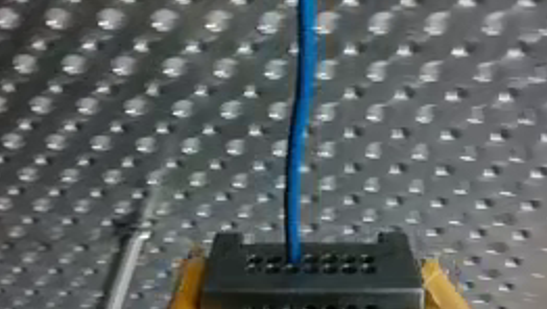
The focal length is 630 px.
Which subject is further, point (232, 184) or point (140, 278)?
point (140, 278)

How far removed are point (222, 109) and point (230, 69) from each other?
20 mm

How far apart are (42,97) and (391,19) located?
14.6 cm

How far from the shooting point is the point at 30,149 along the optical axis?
0.288 meters

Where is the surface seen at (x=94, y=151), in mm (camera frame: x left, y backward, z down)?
(79, -284, -1)

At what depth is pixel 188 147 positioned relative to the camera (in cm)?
27.8

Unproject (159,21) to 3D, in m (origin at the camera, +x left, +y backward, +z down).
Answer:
(0.042, -0.239, -0.049)

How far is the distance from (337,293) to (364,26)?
13.9cm

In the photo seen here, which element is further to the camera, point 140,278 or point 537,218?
point 140,278

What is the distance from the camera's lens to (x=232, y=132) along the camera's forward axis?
0.882 ft

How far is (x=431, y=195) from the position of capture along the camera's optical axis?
28.0 centimetres

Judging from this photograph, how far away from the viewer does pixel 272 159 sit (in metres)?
0.276

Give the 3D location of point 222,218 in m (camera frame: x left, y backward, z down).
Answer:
(0.025, -0.304, 0.031)

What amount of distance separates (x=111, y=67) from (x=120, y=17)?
2.3 centimetres

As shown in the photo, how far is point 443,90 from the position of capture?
9.61 inches

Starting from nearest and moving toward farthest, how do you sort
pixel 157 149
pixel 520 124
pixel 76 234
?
pixel 520 124 → pixel 157 149 → pixel 76 234

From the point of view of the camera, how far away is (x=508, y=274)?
310mm

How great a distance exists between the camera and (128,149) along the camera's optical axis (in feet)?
0.924

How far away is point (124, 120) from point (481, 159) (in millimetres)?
152

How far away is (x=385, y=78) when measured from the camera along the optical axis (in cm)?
24.4

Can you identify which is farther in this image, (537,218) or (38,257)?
(38,257)

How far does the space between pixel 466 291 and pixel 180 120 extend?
173 millimetres

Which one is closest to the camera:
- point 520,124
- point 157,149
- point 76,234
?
point 520,124
